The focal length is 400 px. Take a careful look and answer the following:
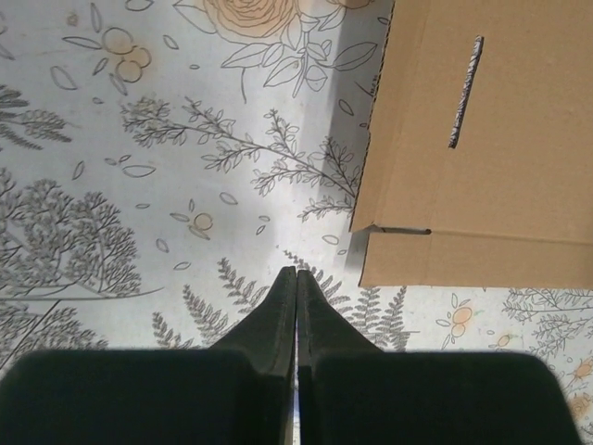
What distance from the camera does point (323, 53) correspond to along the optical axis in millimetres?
159

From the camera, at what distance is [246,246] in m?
0.176

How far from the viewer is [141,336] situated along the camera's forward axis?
0.175m

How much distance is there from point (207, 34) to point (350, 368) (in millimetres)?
143

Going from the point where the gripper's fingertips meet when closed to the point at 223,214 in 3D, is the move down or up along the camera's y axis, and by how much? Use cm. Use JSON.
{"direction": "up", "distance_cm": 2.4}

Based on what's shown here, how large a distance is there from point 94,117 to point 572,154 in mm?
232

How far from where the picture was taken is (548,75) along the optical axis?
191 millimetres

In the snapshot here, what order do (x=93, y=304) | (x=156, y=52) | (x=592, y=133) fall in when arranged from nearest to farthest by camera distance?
(x=156, y=52)
(x=93, y=304)
(x=592, y=133)

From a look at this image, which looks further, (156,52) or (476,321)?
(476,321)

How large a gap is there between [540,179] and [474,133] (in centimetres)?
5.4

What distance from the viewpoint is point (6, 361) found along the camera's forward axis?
162mm

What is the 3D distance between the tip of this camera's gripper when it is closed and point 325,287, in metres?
0.048

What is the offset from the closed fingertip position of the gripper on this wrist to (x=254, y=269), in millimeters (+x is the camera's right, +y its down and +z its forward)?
(-20, 1, 31)

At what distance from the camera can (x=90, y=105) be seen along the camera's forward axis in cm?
14.2

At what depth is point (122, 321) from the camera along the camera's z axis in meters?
0.170

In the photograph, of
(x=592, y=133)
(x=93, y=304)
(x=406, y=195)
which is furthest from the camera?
(x=592, y=133)

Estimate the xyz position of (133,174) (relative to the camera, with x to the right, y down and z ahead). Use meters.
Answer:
(-0.062, -0.018, 0.154)

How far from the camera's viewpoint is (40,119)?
0.457 ft

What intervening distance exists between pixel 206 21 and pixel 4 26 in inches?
2.51

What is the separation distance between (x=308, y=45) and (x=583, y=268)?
21.7 cm

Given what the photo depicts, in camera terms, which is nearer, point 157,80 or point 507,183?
point 157,80

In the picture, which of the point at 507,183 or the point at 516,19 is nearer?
the point at 516,19

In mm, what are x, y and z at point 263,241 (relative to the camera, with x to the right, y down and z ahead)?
(-14, 8, 177)

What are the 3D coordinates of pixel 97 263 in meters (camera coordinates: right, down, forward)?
(-0.079, 0.017, 0.160)

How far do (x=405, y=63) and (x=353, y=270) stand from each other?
96 millimetres

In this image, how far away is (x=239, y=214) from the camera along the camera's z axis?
0.170 meters

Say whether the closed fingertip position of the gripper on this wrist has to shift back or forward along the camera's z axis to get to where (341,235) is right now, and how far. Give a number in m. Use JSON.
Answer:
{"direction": "forward", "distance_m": 0.038}
